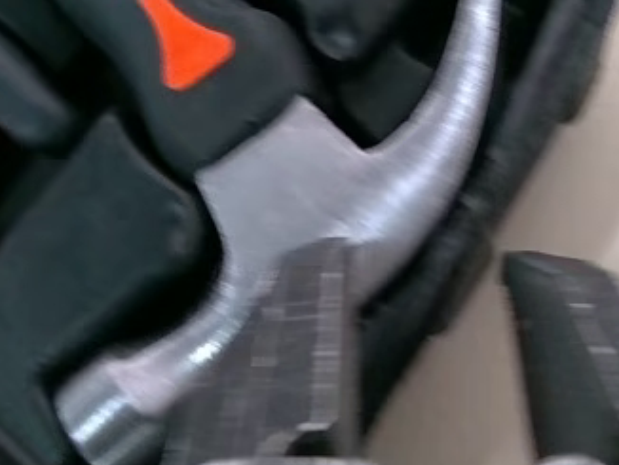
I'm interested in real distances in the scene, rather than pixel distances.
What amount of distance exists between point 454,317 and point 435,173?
27 mm

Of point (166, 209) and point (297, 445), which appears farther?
point (166, 209)

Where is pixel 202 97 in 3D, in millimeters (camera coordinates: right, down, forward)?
(-18, -23, 133)

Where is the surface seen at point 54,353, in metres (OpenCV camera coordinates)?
(-0.041, 0.020, 0.125)

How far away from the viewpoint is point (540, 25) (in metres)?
0.125

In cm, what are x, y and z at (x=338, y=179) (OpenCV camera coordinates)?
(0.5, -0.8, 11.9)

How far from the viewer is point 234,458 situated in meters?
0.066

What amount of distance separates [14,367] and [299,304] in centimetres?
5.9

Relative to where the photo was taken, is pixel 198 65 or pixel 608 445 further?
pixel 198 65

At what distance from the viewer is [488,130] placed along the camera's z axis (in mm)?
116

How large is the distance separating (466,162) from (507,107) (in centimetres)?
1.3

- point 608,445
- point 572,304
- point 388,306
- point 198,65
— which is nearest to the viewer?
point 608,445

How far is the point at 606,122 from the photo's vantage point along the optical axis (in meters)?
0.127

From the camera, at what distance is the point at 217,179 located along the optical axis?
0.127 m

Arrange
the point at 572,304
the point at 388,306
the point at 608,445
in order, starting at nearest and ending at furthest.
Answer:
the point at 608,445 → the point at 572,304 → the point at 388,306

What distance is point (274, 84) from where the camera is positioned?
5.13 inches

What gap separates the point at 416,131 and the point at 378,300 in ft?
0.086

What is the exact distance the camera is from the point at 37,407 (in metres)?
0.123

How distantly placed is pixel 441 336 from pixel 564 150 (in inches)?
1.52

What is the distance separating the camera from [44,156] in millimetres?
147

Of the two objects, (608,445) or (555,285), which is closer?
(608,445)

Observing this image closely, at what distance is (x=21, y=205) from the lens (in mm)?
149
